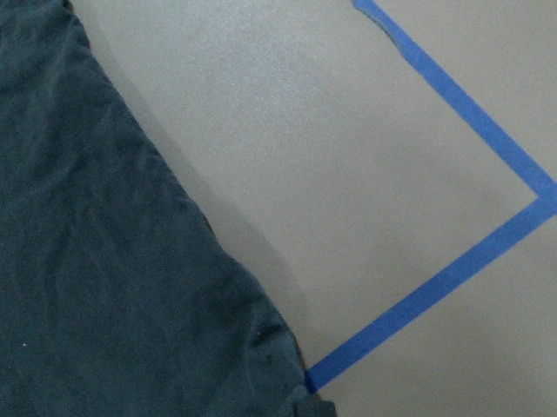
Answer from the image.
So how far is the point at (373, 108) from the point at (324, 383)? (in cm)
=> Roughly 13.8 cm.
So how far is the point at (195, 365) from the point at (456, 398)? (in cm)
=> Roughly 11.9 cm.
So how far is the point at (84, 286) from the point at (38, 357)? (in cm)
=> Roughly 4.4 cm.
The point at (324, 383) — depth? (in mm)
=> 186 mm, roughly.
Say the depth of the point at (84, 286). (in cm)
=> 21.7 cm from the camera.
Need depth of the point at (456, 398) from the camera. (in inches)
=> The camera is 6.8 in from the point at (456, 398).
